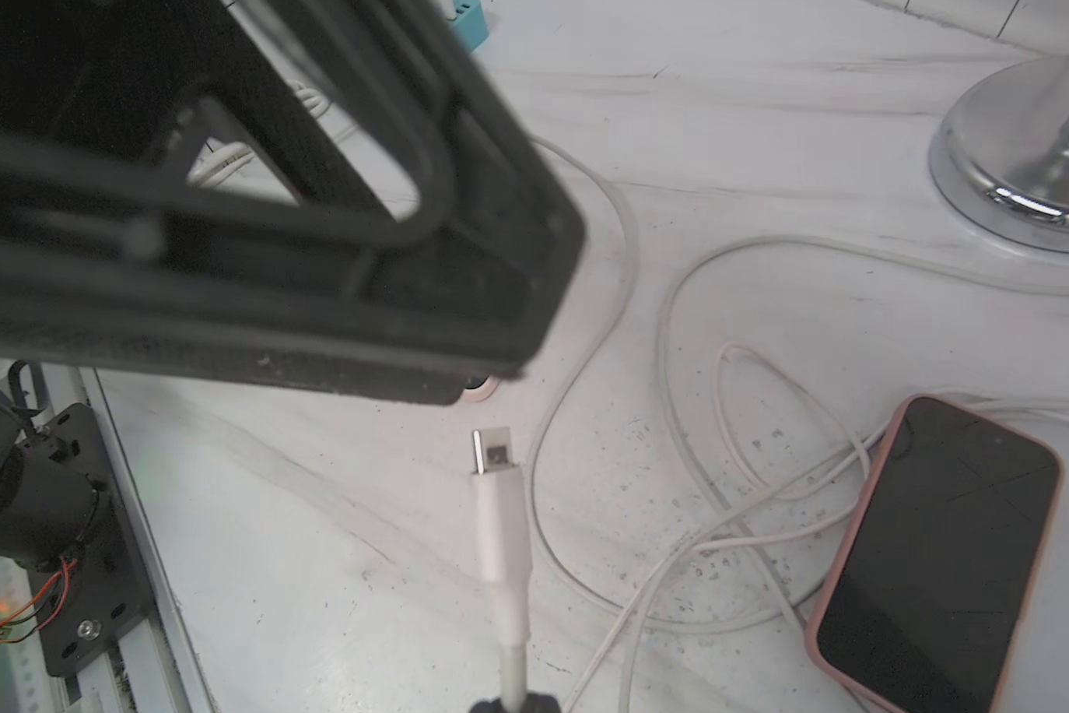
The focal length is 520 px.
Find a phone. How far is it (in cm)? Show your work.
Location: (925, 591)
Endpoints: (885, 707), (998, 422)
Size in pixels = sqrt((998 - 885)^2 + (707 - 422)^2) = 307 px
Real size ≈ 15.0 cm
Depth = focal length * real size / size in pixels = 520 * 15.0 / 307 = 25.4 cm
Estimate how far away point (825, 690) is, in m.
0.246
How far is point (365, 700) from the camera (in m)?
0.288
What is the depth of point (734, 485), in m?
0.298
